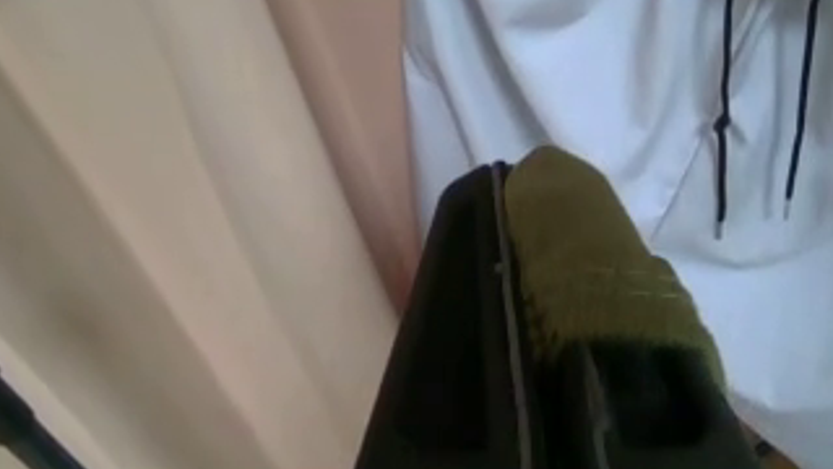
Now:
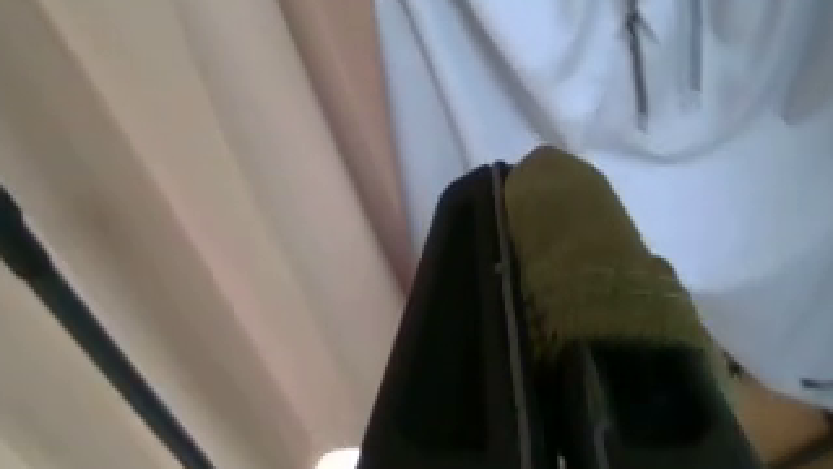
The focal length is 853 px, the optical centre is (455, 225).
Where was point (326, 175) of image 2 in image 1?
[344, 265]
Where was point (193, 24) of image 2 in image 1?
[197, 111]
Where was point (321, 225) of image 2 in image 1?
[336, 316]
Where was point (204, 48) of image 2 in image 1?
[209, 135]
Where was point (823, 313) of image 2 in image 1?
out of view
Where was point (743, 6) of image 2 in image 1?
out of view
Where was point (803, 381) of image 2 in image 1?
out of view
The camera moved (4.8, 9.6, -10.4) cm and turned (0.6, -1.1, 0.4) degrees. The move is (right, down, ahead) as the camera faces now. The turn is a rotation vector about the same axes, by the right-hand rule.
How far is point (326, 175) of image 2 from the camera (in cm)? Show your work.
Same point in image 1: (344, 265)
Lens distortion: small
Without the rotation = (344, 265) rotated by (-0.6, 1.1, -0.4) degrees = (361, 275)
Disparity in y = 275 - 175 = 100 px
Pixels from centre = 275 - 225 = 50 px
Depth = (focal length × move down - pixels from centre × move ahead) / disparity = (853 × 9.6 - 50 × (-10.4)) / 100 = (8188.8 - (-520)) / 100 = 8708.8 / 100 = 87.1 cm
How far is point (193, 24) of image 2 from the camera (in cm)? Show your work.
Same point in image 1: (197, 111)
Lens distortion: small
Without the rotation = (197, 111) rotated by (-0.6, 1.1, -0.4) degrees = (214, 122)
Disparity in y = 122 - 24 = 98 px
Pixels from centre = 122 - 225 = -103 px
Depth = (focal length × move down - pixels from centre × move ahead) / disparity = (853 × 9.6 - (-103) × (-10.4)) / 98 = (8188.8 - 1071.2) / 98 = 7117.6 / 98 = 72.6 cm
